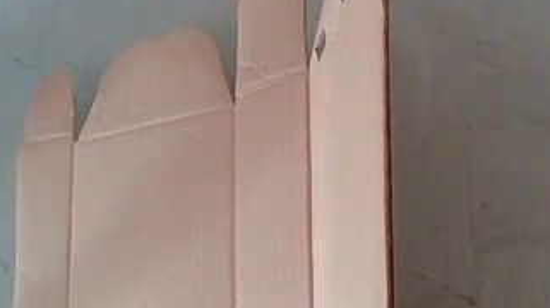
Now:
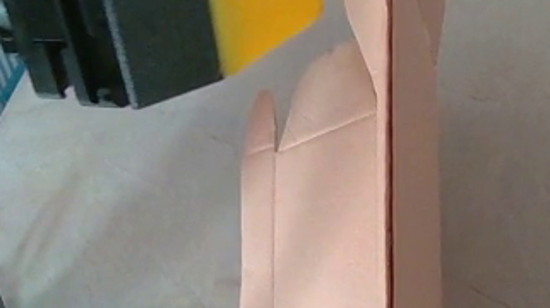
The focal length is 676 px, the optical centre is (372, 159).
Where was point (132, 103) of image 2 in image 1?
moved
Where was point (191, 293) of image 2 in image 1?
out of view
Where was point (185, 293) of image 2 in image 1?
out of view
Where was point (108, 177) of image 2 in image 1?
out of view
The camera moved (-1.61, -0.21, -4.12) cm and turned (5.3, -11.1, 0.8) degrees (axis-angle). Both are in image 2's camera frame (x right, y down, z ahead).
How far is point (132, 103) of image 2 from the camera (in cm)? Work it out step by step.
Match in image 1: it moved, so can't triangulate
Depth ≈ 21.8 cm
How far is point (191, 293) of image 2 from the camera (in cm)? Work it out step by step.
Match in image 1: out of view, so can't triangulate
Depth ≈ 40.2 cm
